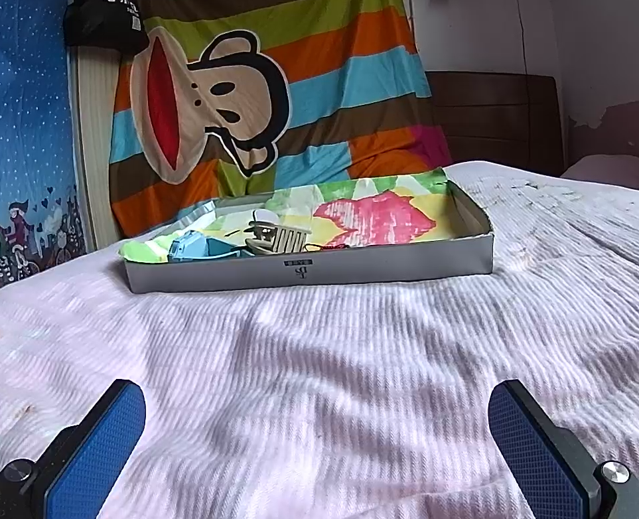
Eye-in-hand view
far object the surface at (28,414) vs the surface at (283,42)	The surface at (283,42)
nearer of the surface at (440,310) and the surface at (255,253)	The surface at (440,310)
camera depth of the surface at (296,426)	19.5 centimetres
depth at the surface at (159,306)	32.2 centimetres
